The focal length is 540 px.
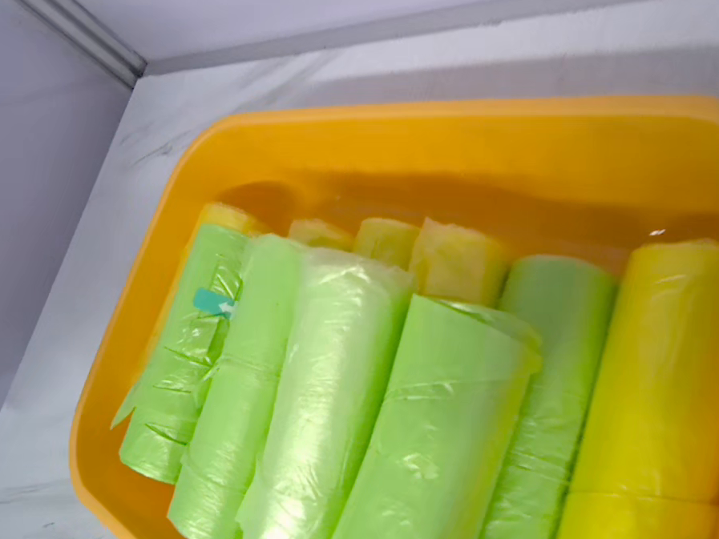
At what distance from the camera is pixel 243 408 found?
23.8 centimetres

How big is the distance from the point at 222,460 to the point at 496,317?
0.437ft

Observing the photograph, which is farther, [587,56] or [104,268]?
[104,268]

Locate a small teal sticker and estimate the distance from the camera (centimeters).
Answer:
(212,302), 27.6 centimeters

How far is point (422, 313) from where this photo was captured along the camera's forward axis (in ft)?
0.658

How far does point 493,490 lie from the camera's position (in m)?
0.194

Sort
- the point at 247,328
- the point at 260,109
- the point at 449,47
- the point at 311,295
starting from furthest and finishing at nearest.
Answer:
the point at 260,109 → the point at 449,47 → the point at 247,328 → the point at 311,295

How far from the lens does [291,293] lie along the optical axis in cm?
24.5

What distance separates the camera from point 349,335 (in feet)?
0.698

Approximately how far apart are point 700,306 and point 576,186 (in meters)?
0.086

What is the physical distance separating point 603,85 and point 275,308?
218 millimetres

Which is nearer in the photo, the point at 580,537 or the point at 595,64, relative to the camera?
the point at 580,537

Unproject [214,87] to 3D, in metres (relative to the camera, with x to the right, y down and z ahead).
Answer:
(-0.142, -0.163, 0.542)

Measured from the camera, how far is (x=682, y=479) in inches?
6.99

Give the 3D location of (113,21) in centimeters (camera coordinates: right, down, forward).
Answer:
(-27.1, -25.1, 61.3)

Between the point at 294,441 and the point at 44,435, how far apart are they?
38.9 cm

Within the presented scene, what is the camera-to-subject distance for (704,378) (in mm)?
189

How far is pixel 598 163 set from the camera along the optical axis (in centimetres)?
24.6
